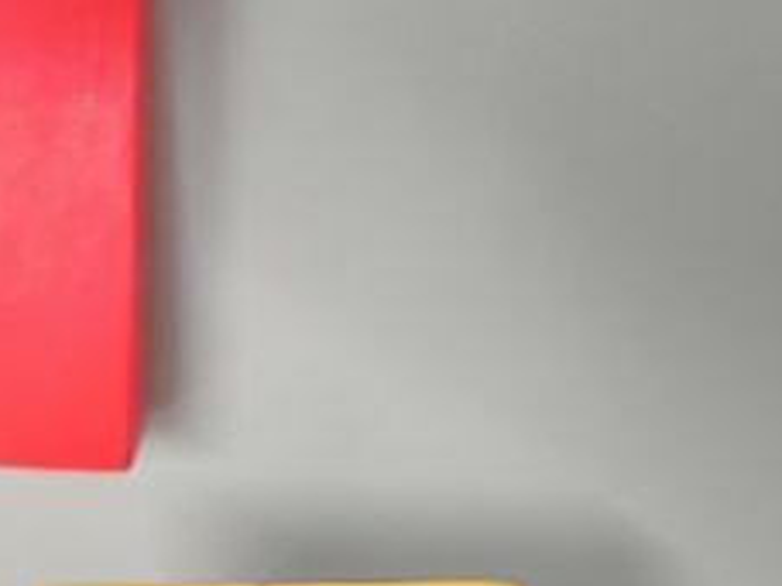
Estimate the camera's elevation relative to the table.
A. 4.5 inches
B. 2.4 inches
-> A
